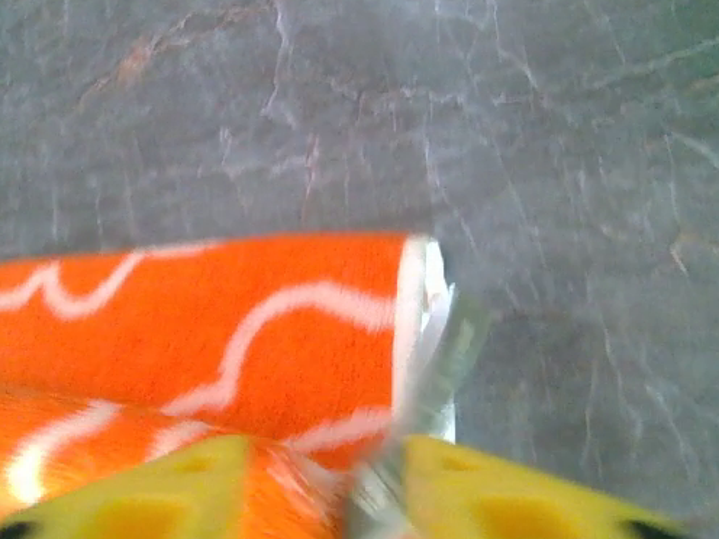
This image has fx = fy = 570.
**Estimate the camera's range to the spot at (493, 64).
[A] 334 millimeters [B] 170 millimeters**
[B] 170 millimeters

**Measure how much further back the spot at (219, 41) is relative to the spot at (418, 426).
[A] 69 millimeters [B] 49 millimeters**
[B] 49 millimeters

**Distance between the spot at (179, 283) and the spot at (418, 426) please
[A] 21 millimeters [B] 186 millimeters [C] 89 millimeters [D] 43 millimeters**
[C] 89 millimeters

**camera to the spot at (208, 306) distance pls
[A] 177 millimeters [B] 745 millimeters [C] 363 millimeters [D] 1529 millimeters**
[A] 177 millimeters

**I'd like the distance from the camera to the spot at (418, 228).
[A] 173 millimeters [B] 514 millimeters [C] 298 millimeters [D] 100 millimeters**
[A] 173 millimeters

